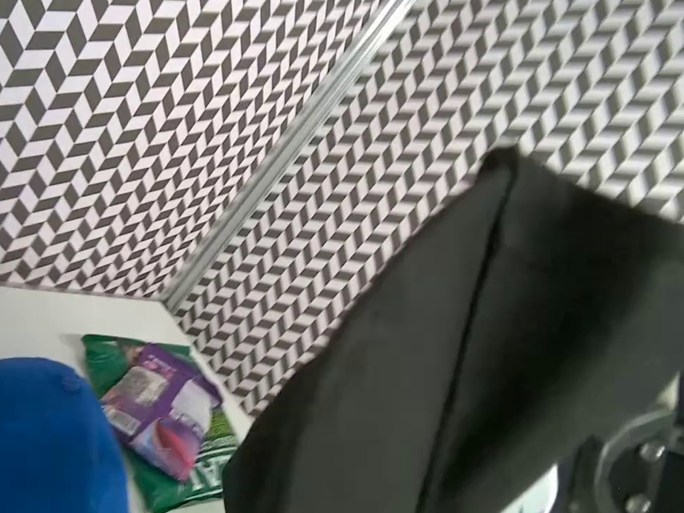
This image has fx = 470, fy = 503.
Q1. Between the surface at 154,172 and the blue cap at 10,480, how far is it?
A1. about 44.9 centimeters

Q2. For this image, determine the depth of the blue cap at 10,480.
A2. about 29.4 centimeters

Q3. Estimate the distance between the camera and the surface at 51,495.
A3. about 30.3 centimeters

